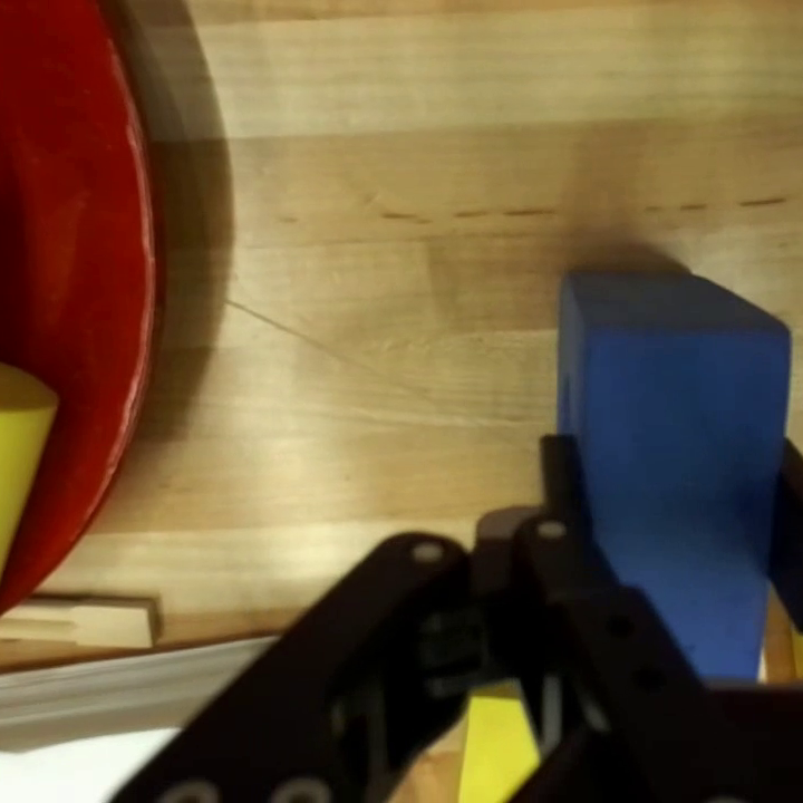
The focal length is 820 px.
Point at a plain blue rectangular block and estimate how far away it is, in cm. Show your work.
Pixel: (677, 355)
Edges: (583, 472), (776, 478)
Span in pixels = sqrt((776 - 583)^2 + (478 - 472)^2) = 193 px
Physical span: about 3.5 cm
Depth = focal length * physical span / span in pixels = 820 * 3.5 / 193 = 14.9 cm
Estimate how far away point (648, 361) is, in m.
0.143
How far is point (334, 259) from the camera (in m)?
0.211
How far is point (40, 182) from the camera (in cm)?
19.4
